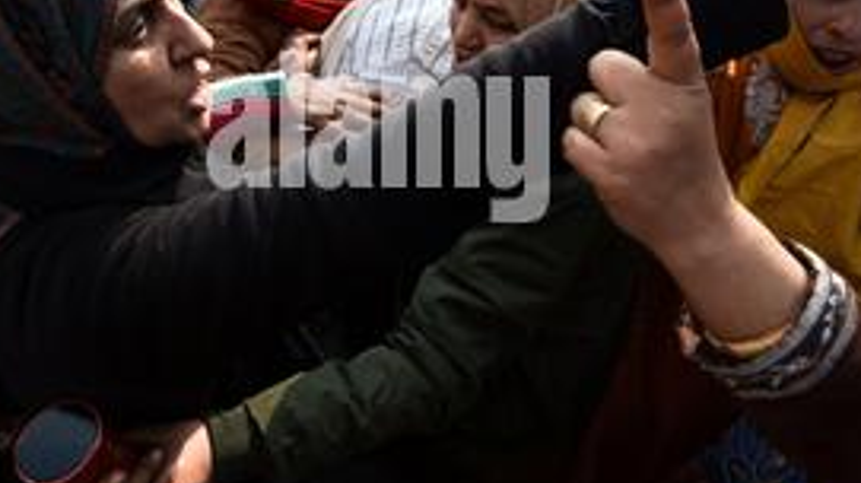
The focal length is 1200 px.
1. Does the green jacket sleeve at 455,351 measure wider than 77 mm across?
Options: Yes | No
Yes
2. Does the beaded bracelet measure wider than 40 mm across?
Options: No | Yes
Yes
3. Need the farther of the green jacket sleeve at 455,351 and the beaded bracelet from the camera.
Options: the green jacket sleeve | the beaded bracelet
the green jacket sleeve
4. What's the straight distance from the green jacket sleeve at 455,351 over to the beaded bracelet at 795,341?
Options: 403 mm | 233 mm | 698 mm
403 mm
